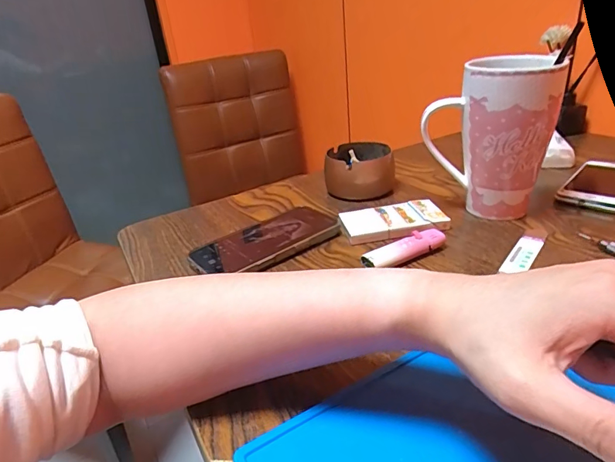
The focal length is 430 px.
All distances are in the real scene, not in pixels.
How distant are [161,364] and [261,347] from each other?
6.2cm

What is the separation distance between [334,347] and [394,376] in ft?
0.212

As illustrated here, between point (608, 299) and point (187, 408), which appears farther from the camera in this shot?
point (187, 408)

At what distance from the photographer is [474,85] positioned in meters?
0.404

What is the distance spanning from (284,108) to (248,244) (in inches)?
44.38

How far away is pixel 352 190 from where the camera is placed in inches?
21.36

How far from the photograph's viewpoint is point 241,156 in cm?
146.2

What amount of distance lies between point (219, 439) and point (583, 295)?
0.659 ft

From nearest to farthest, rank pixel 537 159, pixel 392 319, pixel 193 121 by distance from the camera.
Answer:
pixel 392 319 → pixel 537 159 → pixel 193 121

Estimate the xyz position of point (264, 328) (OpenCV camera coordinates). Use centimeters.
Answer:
(-2.4, 5.3, 23.5)

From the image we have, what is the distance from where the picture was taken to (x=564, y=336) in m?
0.160

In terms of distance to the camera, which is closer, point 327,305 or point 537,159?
point 327,305

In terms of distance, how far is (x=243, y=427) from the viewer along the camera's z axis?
0.252 m

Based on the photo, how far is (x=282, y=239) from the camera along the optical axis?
1.443ft

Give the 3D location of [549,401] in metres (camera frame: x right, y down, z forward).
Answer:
(0.086, 0.061, 0.152)

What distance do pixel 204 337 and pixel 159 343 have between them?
0.028m

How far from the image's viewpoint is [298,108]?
149.8cm

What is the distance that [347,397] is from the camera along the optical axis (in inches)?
10.24

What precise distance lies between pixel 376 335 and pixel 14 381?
0.615ft

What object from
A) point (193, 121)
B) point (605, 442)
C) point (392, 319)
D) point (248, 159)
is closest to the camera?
point (605, 442)

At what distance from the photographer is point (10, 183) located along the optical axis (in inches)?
40.92

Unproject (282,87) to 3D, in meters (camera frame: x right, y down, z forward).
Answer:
(-0.087, -0.488, 1.459)
